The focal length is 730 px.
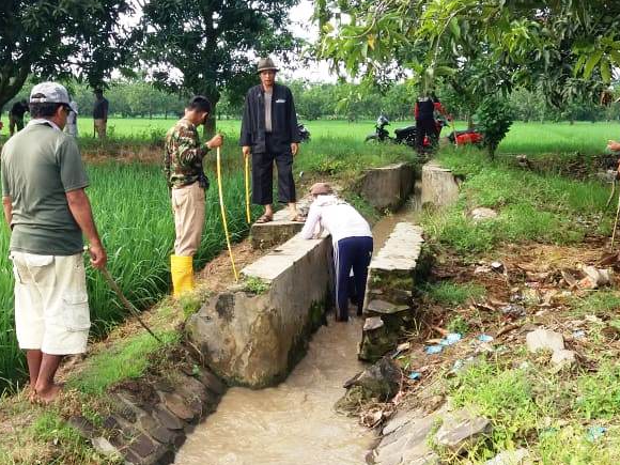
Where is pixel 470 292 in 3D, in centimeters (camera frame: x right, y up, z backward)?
(131, -49, -602)

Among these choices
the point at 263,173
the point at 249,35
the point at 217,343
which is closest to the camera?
the point at 217,343

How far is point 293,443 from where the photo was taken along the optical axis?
4637 mm

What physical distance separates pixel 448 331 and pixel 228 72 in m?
9.19

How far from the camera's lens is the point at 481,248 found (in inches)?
284

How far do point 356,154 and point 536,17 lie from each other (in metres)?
7.72

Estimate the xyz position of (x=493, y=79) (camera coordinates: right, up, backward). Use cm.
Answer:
(302, 253, -1212)

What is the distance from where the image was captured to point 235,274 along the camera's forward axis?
6.43 metres

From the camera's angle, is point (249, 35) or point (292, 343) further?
point (249, 35)

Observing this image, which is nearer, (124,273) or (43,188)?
(43,188)

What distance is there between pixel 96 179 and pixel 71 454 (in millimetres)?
6339

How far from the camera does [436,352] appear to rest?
5.17 metres

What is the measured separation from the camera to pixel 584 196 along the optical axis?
9.64m

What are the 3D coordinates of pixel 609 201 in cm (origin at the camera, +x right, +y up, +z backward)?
(369, 38, -909)

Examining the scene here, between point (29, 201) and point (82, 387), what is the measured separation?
1116 mm

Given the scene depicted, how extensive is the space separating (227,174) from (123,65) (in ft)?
13.3

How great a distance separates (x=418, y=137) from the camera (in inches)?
676

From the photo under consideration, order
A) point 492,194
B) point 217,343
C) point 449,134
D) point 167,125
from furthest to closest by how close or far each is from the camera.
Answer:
point 167,125, point 449,134, point 492,194, point 217,343

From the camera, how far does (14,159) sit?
401cm

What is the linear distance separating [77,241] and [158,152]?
1115 cm

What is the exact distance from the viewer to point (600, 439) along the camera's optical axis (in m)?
3.16

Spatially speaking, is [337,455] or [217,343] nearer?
[337,455]

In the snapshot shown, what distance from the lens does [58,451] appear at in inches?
141
